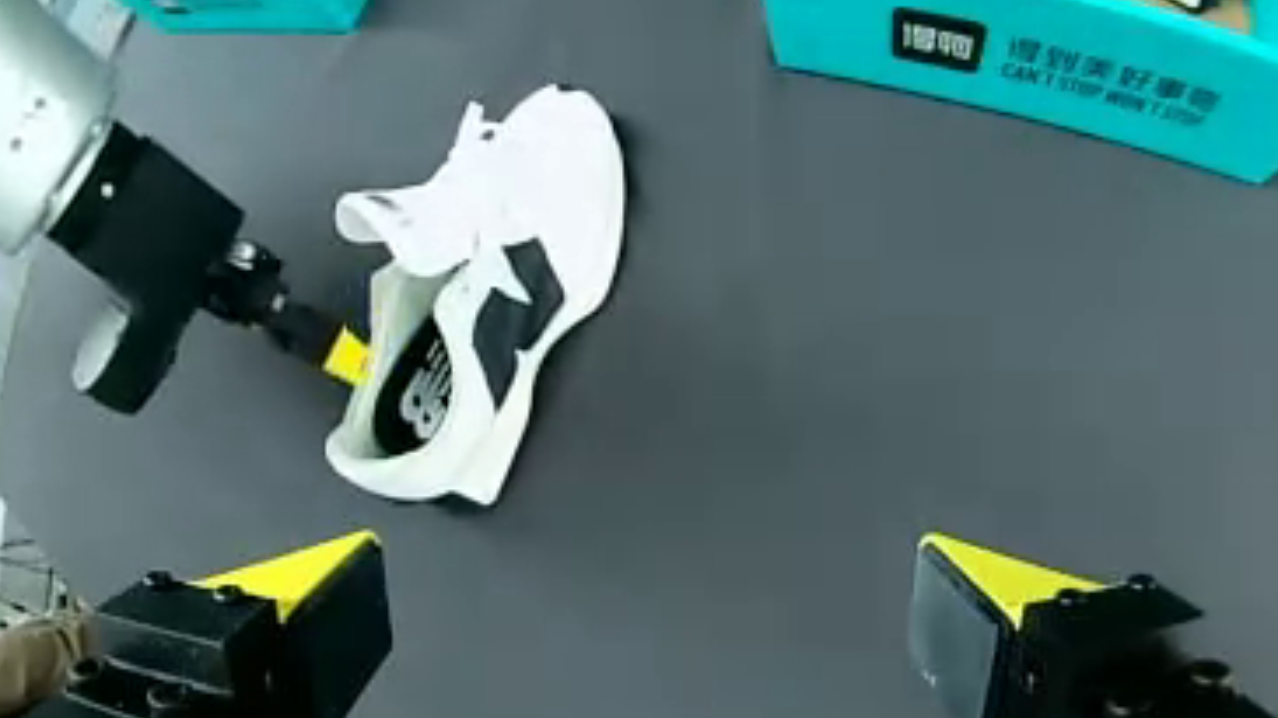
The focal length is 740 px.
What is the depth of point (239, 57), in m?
0.669
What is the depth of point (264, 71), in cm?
64.9
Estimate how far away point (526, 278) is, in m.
0.452
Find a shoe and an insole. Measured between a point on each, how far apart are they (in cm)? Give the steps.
Shoe: at (502, 243), depth ≈ 44.5 cm
Insole: at (414, 390), depth ≈ 45.5 cm
Gap across the image ≈ 11.2 cm
Depth gap = 45.5 − 44.5 = 1.0 cm
Distance = √(gap across the image² + depth gap²) = √(11.2² + 1.0²) = 11.2 cm
